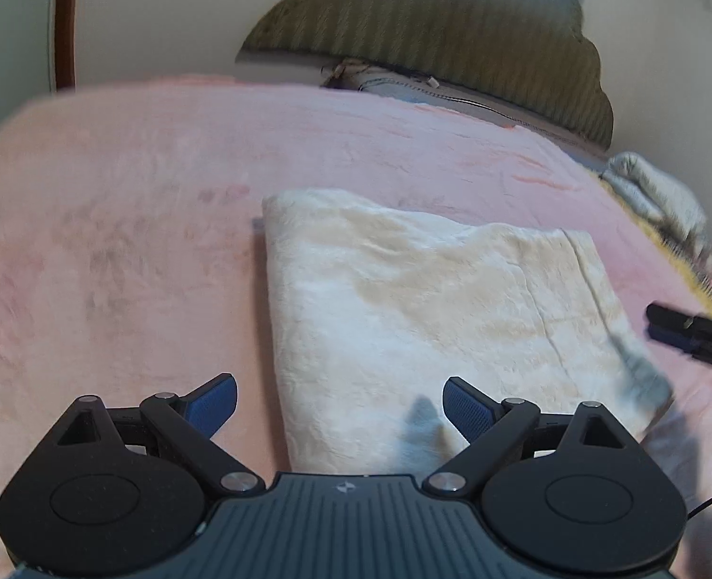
Prompt: Is it the case that the pink bed seen at (111, 215) lies farther from the camera than the padded olive headboard seen at (443, 39)? True or false?
Response: false

Prompt: Give me the range from the camera to the spot at pixel (352, 380).
Response: around 0.165 metres

Prompt: The spot at pixel (354, 259) or the spot at pixel (503, 220), farther from camera?
Response: the spot at pixel (503, 220)

Prompt: Depth to the cream pants seen at (424, 310), please.
Response: around 0.215 metres

Prompt: Need depth of the spot at pixel (154, 387) from the camera.
Response: around 0.159 metres

Prompt: What's the extra depth of the spot at pixel (136, 100) beyond the spot at pixel (80, 350)?
Response: around 0.262 metres

Prompt: Let me know the depth of the spot at pixel (309, 58).
Response: around 1.176 metres

Prompt: In the actual world, the pink bed seen at (111, 215) is how far from the cream pants seen at (424, 310)?
Response: around 0.257 metres

